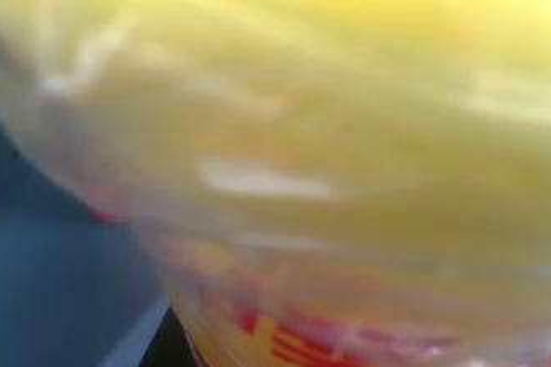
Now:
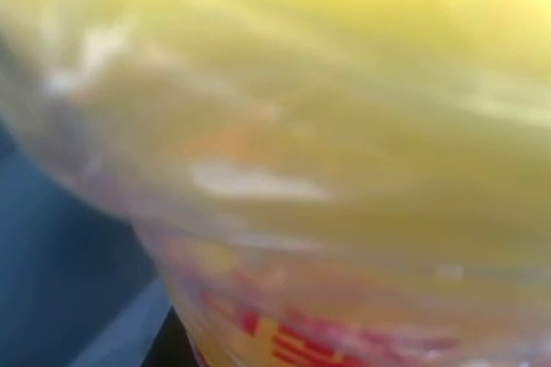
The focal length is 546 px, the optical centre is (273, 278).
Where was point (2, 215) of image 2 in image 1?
out of view
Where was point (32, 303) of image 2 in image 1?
[14, 355]
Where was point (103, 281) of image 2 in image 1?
[84, 329]
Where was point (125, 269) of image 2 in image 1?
[105, 316]
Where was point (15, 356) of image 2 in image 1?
out of view
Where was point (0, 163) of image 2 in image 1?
out of view
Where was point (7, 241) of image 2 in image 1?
out of view
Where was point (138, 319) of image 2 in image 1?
out of view
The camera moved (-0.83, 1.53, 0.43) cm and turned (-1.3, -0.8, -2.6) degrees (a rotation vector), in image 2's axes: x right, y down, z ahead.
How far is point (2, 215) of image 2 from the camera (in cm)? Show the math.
Same point in image 1: out of view, so can't triangulate
Depth ~ 32.6 cm
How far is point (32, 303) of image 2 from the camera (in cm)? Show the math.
Same point in image 1: (14, 355)
Lens distortion: small
Corrected for the turn = (14, 355) rotated by (1.3, 0.8, 2.6) degrees = (21, 330)
Shift in y = 330 - 303 = 27 px
Pixels from centre = 330 - 278 = 52 px
Depth = (focal length * move down - pixels from centre * move ahead) / shift = (546 * 1.53 - 52 * 0.43) / 27 = (835.38 - 22.36) / 27 = 813.02 / 27 = 30.1 cm
